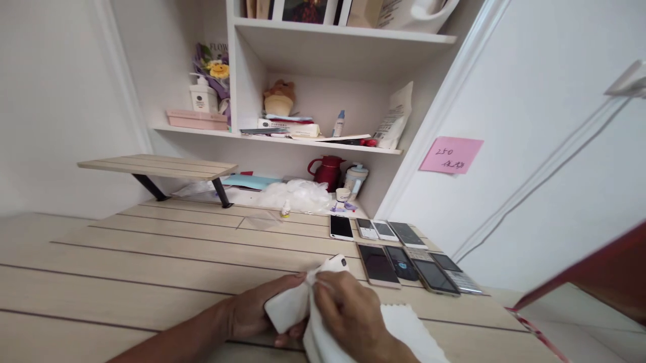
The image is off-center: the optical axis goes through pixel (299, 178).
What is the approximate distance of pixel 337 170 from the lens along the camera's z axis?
81.8 centimetres

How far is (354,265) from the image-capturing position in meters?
0.39

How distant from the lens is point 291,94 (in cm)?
70.4

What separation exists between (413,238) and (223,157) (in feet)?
3.40

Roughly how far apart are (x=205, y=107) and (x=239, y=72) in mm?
319

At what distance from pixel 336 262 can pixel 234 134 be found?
0.54 m

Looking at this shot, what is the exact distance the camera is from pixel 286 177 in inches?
36.96

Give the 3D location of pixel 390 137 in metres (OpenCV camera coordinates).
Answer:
(0.291, -0.174, 0.513)

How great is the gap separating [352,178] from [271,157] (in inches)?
18.71

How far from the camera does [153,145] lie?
0.56m

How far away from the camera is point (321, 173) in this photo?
835 mm

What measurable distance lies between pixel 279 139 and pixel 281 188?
11.87 inches

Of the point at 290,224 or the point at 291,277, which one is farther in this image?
the point at 290,224

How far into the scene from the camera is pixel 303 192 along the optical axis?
696 millimetres

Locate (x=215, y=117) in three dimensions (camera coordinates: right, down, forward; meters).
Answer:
(-0.317, -0.305, 0.599)

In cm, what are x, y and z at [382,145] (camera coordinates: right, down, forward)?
(27.5, -14.8, 53.4)

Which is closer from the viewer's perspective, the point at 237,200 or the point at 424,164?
the point at 424,164

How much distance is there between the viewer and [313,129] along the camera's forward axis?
68.5cm

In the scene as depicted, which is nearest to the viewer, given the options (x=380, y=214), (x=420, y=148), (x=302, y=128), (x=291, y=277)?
(x=291, y=277)

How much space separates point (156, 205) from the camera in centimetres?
57.6

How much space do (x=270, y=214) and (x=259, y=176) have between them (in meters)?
0.48

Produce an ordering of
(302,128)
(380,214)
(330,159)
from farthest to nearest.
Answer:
(330,159) → (302,128) → (380,214)
